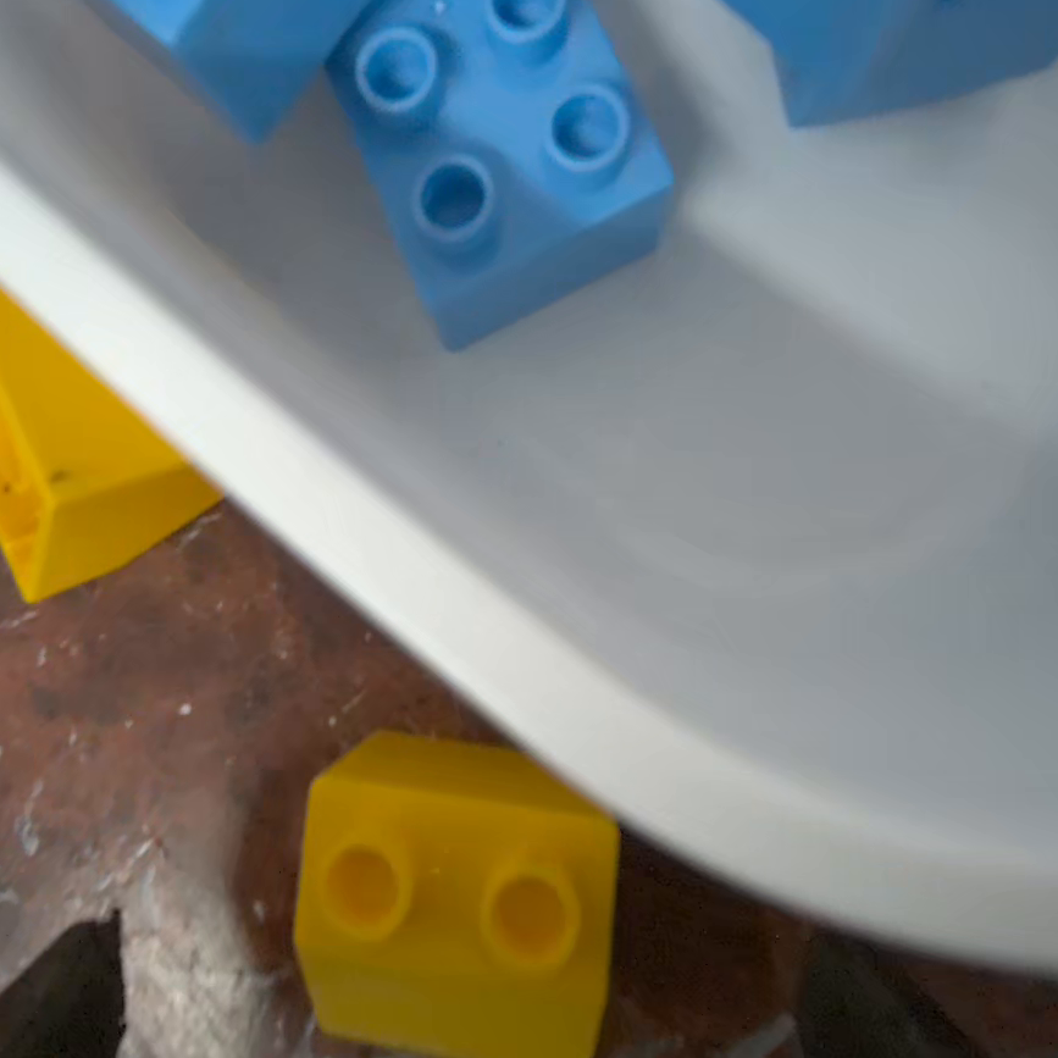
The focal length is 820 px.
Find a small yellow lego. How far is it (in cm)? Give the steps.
Pixel: (458, 860)
Edge pixels: (301, 879), (611, 928)
Apparent size = sqrt((611 - 301)**2 + (928 - 879)**2) = 314 px
Actual size ~ 3.1 cm
Depth = focal length * actual size / apparent size = 820 * 3.1 / 314 = 8.1 cm
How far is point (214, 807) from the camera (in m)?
0.115
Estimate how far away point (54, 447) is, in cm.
9.2
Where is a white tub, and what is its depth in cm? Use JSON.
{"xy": [1019, 464], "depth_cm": 9.7}
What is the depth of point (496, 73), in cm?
9.5
